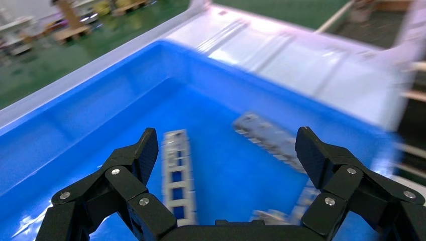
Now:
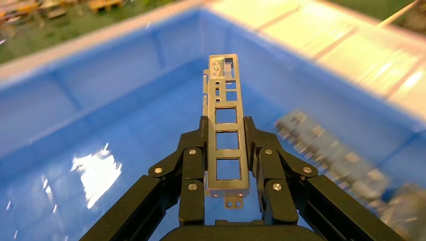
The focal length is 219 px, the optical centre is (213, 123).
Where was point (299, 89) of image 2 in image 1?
[246, 96]
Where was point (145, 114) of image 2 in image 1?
[128, 135]
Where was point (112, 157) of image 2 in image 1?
hidden
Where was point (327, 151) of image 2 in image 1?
[274, 139]
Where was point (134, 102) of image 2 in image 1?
[117, 126]
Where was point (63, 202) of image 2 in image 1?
hidden
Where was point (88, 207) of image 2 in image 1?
hidden
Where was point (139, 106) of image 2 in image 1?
[121, 128]
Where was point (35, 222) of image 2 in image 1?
hidden
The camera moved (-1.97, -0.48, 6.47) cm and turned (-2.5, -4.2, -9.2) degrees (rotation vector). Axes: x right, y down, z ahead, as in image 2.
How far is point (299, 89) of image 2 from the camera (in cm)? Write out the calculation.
In image 1: (246, 96)
Lens distortion: small
Corrected for the turn = (246, 96) rotated by (2.5, 4.2, 9.2) degrees = (268, 93)
Shift in x = 268 - 299 = -31 px
Pixels from centre = 268 - 213 = 55 px
Depth = (focal length * move right - pixels from centre * move ahead) / shift = (219 * (-1.97) - 55 * 6.47) / (-31) = (-431.43 - 355.85) / (-31) = -787.28 / (-31) = 25.4 cm
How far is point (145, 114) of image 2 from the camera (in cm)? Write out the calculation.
In image 1: (128, 135)
Lens distortion: small
Corrected for the turn = (128, 135) rotated by (2.5, 4.2, 9.2) degrees = (146, 113)
Shift in x = 146 - 145 = 1 px, too small to triangulate
Depth ≈ 28.8 cm
